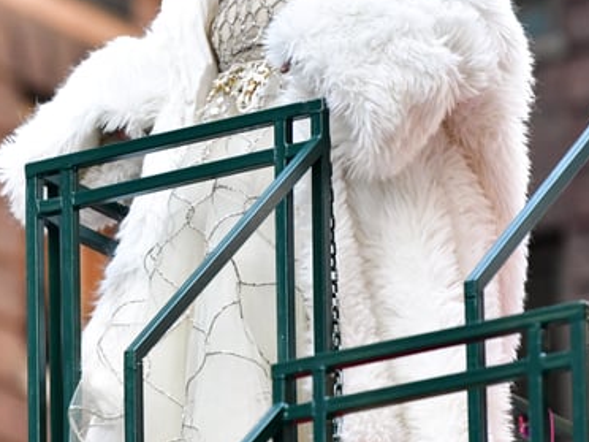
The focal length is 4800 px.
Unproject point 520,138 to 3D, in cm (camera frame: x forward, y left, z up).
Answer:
(1125, -53, 19)

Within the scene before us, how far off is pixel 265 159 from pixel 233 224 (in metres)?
0.53

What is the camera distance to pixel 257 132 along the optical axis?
11176mm

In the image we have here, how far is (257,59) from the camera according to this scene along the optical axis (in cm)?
1134

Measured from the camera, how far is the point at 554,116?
31.5 m

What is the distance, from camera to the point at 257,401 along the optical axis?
428 inches

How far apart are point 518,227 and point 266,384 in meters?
1.24

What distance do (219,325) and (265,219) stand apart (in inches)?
24.0

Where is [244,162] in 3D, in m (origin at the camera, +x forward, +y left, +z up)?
(10.43, 0.11, 0.13)

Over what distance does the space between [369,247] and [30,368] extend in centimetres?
83

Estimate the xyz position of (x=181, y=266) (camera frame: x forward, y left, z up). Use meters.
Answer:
(11.17, 0.26, -0.11)

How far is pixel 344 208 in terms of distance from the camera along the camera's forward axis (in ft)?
36.3

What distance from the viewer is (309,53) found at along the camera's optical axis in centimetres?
1088

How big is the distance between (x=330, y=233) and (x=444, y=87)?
45 cm

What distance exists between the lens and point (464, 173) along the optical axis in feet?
36.8

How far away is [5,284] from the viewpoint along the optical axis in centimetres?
2947

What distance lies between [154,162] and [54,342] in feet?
1.83

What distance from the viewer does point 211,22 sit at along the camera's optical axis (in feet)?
37.7
